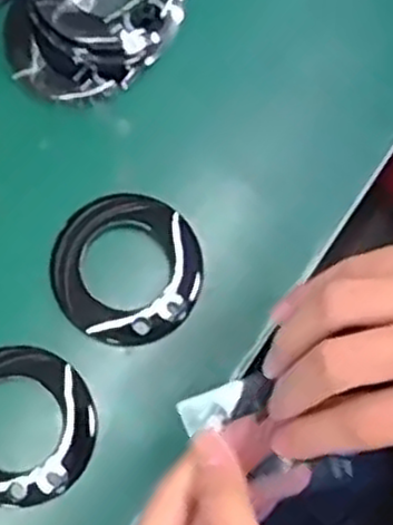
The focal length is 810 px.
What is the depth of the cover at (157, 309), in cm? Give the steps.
Edges: (49, 269), (203, 269)
Real size ≈ 8.0 cm
Apparent size = 203 − 49 = 154 px
Depth = focal length × real size / apparent size = 810 × 8.0 / 154 = 42.1 cm
